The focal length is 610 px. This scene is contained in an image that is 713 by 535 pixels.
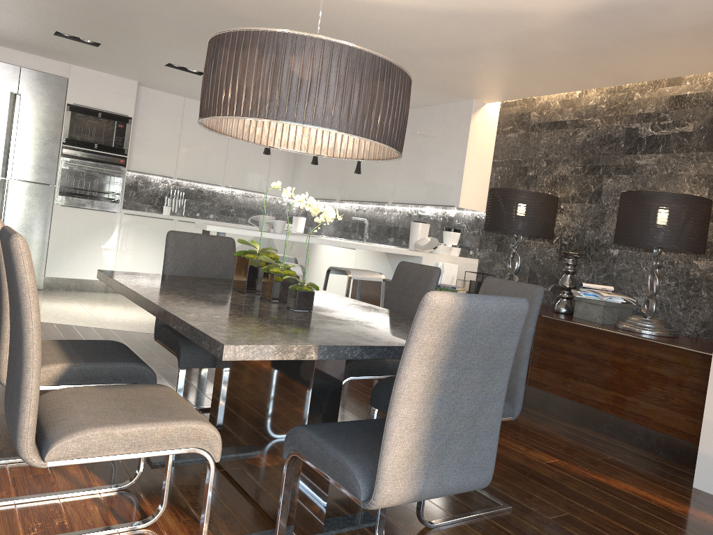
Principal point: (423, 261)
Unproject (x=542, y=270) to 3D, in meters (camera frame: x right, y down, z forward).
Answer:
(1.04, 0.08, 5.42)

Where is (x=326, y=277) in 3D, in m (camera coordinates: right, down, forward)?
(-0.79, 0.13, 4.93)

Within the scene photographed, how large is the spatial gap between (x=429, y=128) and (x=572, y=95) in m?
1.58

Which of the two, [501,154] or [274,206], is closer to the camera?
[501,154]

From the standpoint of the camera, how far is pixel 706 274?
426cm

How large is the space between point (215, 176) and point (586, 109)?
197 inches

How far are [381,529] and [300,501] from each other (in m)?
0.29

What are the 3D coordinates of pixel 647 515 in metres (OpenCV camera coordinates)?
(1.00, 1.14, 2.76)

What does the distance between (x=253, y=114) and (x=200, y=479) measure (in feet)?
4.87

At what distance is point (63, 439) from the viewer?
1533 millimetres

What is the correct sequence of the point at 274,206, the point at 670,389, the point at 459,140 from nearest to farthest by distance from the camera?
the point at 670,389 < the point at 459,140 < the point at 274,206

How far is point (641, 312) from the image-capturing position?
4.26m

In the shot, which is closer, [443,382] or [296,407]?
[443,382]

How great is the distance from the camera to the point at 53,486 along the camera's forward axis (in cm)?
226

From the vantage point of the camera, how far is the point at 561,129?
5385 millimetres

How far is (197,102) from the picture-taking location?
7796 mm

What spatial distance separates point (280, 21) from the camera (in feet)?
14.2

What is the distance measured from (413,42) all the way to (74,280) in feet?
16.4

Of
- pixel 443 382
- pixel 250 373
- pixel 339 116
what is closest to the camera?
pixel 443 382

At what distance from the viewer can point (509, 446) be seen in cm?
349

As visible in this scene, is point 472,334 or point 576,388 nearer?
point 472,334

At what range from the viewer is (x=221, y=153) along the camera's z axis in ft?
26.4

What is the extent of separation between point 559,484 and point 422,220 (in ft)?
13.6
